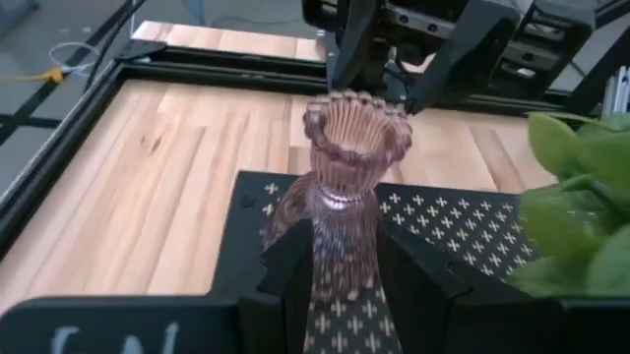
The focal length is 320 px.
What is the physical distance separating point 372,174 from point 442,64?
10.1 centimetres

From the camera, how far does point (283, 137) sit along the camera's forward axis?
0.44m

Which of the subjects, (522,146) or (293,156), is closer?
(293,156)

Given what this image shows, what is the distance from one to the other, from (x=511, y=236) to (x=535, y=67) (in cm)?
10.6

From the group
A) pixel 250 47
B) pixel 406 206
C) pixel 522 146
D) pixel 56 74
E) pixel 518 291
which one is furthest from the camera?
pixel 56 74

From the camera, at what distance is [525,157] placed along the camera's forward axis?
0.47 m

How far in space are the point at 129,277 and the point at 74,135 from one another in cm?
19.9

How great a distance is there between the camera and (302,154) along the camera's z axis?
1.376 feet

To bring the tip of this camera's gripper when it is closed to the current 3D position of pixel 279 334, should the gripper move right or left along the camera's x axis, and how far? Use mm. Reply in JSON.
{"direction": "left", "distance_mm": 17}

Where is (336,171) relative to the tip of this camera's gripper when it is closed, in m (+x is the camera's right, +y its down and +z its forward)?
(-0.003, -0.022, 0.010)

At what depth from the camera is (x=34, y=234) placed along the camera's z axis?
30.2 centimetres

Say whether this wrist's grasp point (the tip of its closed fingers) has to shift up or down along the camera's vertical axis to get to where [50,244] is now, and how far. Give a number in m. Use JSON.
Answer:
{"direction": "down", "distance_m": 0.042}

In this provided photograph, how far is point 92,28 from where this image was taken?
2.15 metres

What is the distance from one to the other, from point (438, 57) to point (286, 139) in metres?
0.28

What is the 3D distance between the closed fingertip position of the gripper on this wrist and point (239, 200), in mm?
103

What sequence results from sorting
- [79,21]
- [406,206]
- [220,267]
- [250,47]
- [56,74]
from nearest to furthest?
[220,267] → [406,206] → [250,47] → [56,74] → [79,21]

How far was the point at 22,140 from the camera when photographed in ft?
4.76

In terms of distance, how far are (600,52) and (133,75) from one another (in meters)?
0.71

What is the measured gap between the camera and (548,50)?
0.18m

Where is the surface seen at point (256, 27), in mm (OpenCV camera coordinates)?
(-454, -1137, 2351)

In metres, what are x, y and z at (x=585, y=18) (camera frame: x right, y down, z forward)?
(0.144, -0.087, 0.170)

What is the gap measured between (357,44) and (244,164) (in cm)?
24.4

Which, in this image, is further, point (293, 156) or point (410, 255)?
point (293, 156)

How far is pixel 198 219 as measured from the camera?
1.105ft

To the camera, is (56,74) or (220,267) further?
(56,74)

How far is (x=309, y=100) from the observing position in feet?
1.63

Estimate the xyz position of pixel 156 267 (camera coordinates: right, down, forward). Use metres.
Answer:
(-0.152, 0.083, 0.298)
